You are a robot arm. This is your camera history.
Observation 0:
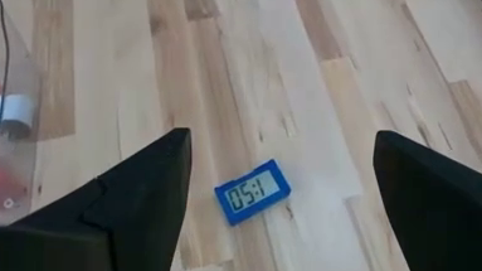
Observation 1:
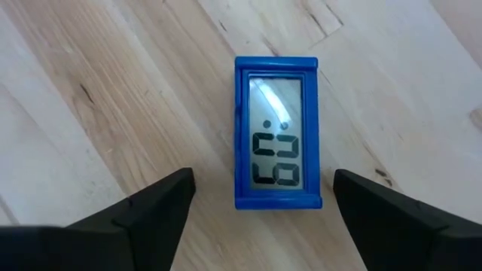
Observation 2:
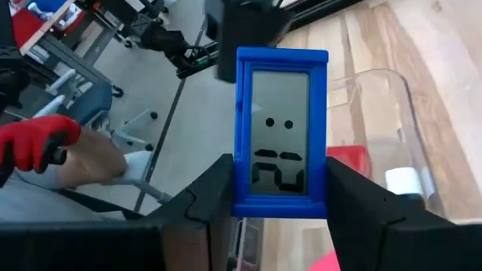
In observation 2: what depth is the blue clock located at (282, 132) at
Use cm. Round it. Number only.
10
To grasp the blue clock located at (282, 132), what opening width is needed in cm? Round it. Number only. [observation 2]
3
